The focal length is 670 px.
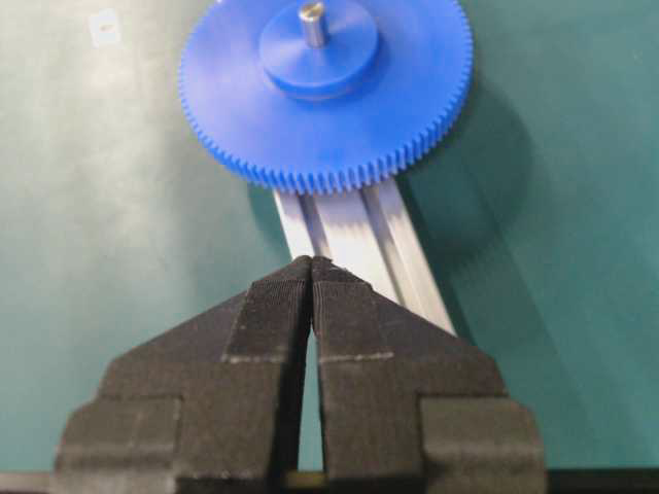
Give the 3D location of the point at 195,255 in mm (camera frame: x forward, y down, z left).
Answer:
(345, -1, 67)

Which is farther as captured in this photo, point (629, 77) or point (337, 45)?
point (629, 77)

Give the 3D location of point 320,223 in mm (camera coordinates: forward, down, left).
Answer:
(322, -16, 2)

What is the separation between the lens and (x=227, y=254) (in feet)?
1.12

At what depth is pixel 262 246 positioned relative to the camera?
13.44 inches

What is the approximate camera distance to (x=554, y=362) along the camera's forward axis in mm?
292

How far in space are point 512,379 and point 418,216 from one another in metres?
0.09

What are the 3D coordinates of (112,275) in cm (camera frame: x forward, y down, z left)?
(34.8, 1.0, 11.0)

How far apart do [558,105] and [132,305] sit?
24.4 cm

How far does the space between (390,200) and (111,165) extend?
0.17m

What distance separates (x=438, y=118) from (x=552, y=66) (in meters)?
0.11

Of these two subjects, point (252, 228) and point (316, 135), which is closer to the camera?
point (316, 135)

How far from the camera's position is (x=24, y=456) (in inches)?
12.21

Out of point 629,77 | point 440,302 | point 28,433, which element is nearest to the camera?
point 440,302

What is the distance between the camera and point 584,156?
33.6 cm

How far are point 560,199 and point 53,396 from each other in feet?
0.87

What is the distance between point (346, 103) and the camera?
0.31 m

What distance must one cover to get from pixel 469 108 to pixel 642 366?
0.519ft

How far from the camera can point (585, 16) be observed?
37.6 centimetres

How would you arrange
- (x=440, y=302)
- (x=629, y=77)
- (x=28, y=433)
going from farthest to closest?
1. (x=629, y=77)
2. (x=28, y=433)
3. (x=440, y=302)

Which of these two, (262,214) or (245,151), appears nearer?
(245,151)

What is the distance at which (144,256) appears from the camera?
0.35 m

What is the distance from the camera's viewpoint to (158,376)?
0.10m
